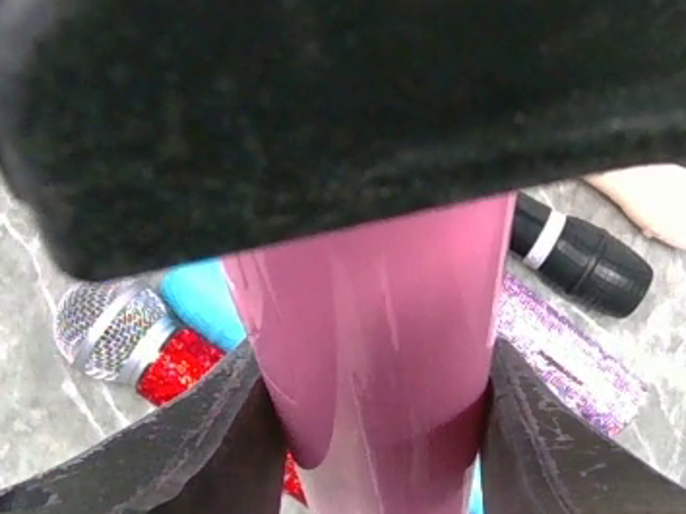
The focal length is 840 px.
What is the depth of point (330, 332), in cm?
9.4
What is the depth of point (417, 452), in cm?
11.8
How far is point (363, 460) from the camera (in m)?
0.12
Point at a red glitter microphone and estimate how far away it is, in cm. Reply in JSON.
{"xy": [121, 336], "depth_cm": 38.5}
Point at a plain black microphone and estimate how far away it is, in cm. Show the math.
Pixel: (582, 258)
Endpoints: (558, 291), (592, 224)
Span in the image = √((592 − 558)² + (291 − 224)²) = 75 px
Physical span ≈ 4.4 cm
Distance from the camera = focal length × physical span / span in the image = 840 × 4.4 / 75 = 49.3 cm
